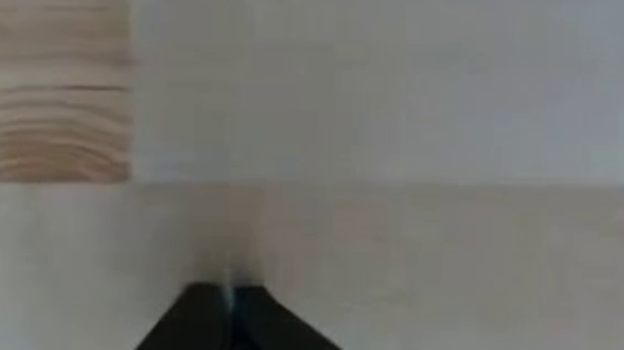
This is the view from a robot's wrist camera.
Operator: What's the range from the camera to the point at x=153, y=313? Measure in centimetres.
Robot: Approximately 9.9 cm.
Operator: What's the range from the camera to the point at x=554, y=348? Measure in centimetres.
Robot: Approximately 11.1 cm.
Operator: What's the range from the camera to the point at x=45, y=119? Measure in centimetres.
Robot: Approximately 8.8 cm.
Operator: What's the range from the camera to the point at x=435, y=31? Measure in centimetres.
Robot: Approximately 9.4 cm.
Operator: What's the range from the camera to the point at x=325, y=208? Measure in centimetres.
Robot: Approximately 9.8 cm.
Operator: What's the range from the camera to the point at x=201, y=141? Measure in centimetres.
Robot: Approximately 9.3 cm.
